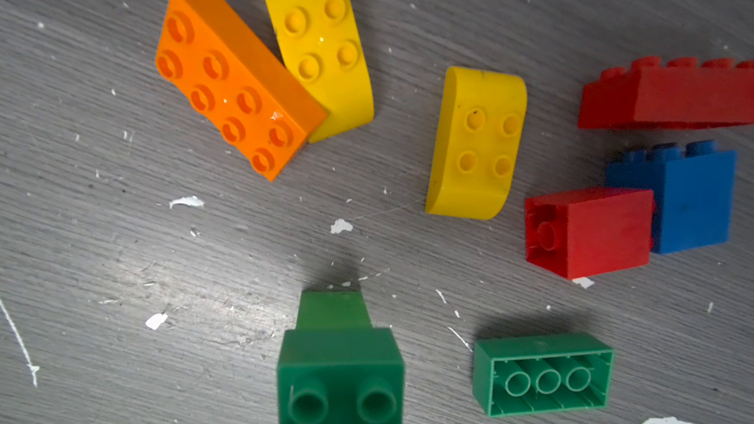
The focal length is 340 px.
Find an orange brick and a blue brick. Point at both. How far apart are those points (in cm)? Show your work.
Orange brick: at (237, 84), depth ~ 12.6 cm
Blue brick: at (687, 180), depth ~ 14.2 cm
Difference in the image plane ~ 18.5 cm
Depth difference = 14.2 - 12.6 = 1.6 cm
Distance = sqrt(difference in the image plane**2 + depth difference**2) = sqrt(18.5**2 + 1.6**2) = 18.6 cm
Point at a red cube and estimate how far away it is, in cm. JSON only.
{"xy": [589, 228], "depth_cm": 14.5}
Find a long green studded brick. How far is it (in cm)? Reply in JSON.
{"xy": [339, 366], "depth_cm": 8.2}
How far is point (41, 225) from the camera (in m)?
0.161
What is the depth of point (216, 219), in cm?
16.5
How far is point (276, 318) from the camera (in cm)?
17.9
